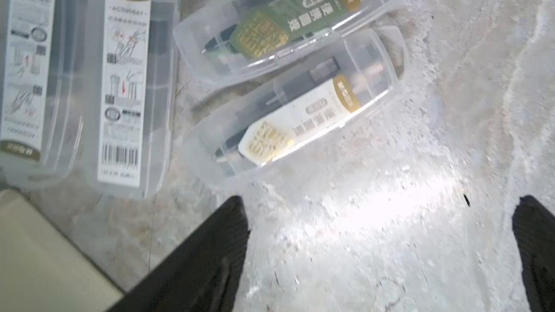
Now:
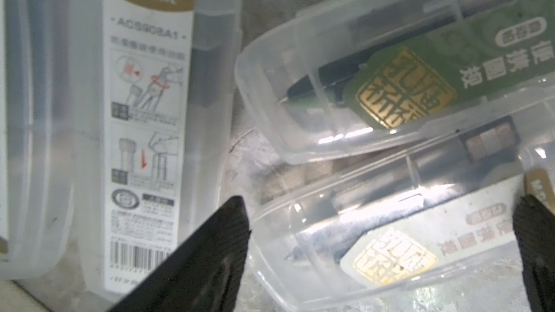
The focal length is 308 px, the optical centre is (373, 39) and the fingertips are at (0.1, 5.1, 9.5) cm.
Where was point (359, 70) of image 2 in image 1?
[238, 26]
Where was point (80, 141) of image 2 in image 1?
[88, 81]
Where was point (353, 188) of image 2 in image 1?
[243, 102]
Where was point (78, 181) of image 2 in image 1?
[85, 111]
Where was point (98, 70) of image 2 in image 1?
[101, 36]
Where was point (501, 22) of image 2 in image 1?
out of view
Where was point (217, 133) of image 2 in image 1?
[166, 73]
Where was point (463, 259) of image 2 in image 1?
[309, 138]
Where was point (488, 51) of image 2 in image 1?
[300, 10]
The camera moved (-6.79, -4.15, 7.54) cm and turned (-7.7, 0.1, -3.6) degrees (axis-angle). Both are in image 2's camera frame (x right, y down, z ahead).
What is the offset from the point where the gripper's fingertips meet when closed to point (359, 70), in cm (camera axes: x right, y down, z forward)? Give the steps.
Same point in image 1: (238, 26)
Lens distortion: small
With the camera's turn undone = (238, 26) rotated by (7.7, -0.1, 3.6) degrees = (238, -25)
Disparity in x = 238 − 359 = -121 px
Pixels from centre = 238 − 373 = -135 px
Depth = (focal length × move right − pixels from centre × move ahead) ÷ disparity = (308 × (-6.79) − (-135) × 7.54) ÷ (-121) = (-2091.32 − (-1017.9)) ÷ (-121) = -1073.42 ÷ (-121) = 8.9 cm
Right of the camera = (x − centre x) × depth ÷ focal length = (359 − 373) × 8.9 ÷ 308 = -0.4 cm
Down from the camera = (y − centre y) × depth ÷ focal length = (70 − 39) × 8.9 ÷ 308 = 0.9 cm
Offset = (right, down, depth) − fingertips = (-0.4, 0.9, 8.9) − (0.1, 5.1, 9.5) = (-0.5, -4.2, -0.6) cm
Would closing now pinch that exact spot? no
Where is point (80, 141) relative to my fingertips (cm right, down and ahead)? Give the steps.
Same point in image 1: (88, 81)
Lens distortion: small
With the camera's turn undone = (88, 81) rotated by (7.7, -0.1, 3.6) degrees = (88, 22)
Disparity in y = 22 − 141 = -119 px
Pixels from centre = 22 − 39 = -17 px
Depth = (focal length × move down − pixels from centre × move ahead) ÷ disparity = (308 × (-4.15) − (-17) × 7.54) ÷ (-119) = (-1278.2 − (-128.18)) ÷ (-119) = -1150.02 ÷ (-119) = 9.7 cm
Right of the camera ≈ -9.3 cm
Down from the camera ≈ 3.0 cm
Offset = (right, down, depth) − fingertips = (-9.3, 3.0, 9.7) − (0.1, 5.1, 9.5) = (-9.4, -2.1, 0.2) cm
Would closing now pinch that exact spot? no
